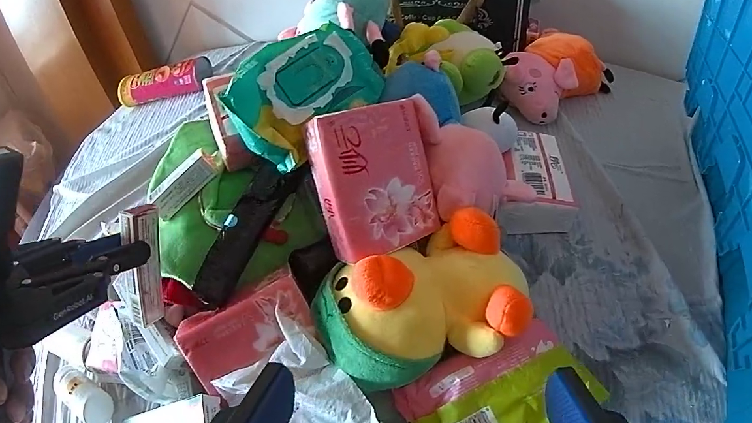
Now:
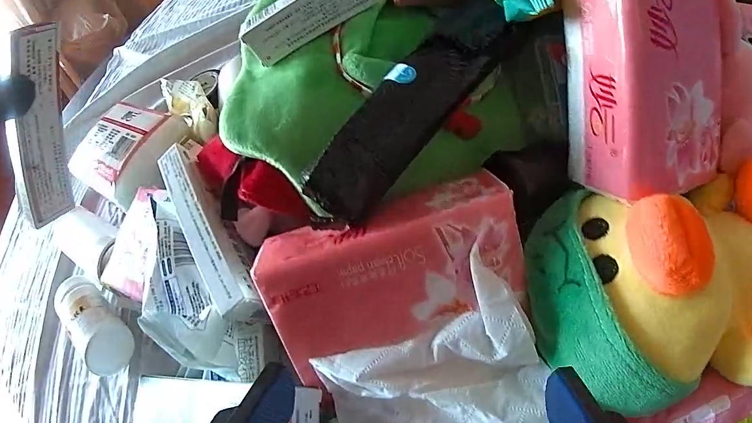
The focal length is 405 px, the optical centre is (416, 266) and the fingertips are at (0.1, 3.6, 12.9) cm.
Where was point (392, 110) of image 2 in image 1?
[228, 242]
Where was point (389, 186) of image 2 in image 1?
[236, 281]
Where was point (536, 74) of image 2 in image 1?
[310, 198]
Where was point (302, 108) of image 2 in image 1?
[187, 245]
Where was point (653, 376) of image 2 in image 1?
[385, 359]
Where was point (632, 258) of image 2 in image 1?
[356, 296]
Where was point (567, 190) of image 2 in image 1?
[335, 264]
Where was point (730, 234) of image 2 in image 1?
[438, 263]
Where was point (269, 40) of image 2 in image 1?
[164, 207]
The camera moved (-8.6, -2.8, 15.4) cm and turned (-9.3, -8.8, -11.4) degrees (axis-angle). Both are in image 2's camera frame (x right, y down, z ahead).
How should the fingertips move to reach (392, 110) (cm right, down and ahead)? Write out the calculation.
Same point in image 1: (228, 242)
Lens distortion: too large to triangulate
Depth by eye ≈ 16.8 cm
Right of the camera ≈ -1.0 cm
Down from the camera ≈ -6.9 cm
Offset = (right, down, depth) − fingertips = (-1.0, -6.9, 16.8) − (0.1, 3.6, 12.9) = (-1.1, -10.5, 3.9) cm
Between the fingers? no
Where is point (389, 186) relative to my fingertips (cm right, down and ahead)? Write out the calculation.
Same point in image 1: (236, 281)
Lens distortion: too large to triangulate
Depth by eye ≈ 17.7 cm
Right of the camera = (x − centre x) × depth / focal length = (389 − 416) × 17.7 / 405 = -1.2 cm
Down from the camera = (y − centre y) × depth / focal length = (186 − 266) × 17.7 / 405 = -3.5 cm
Offset = (right, down, depth) − fingertips = (-1.2, -3.5, 17.7) − (0.1, 3.6, 12.9) = (-1.3, -7.1, 4.8) cm
Between the fingers? no
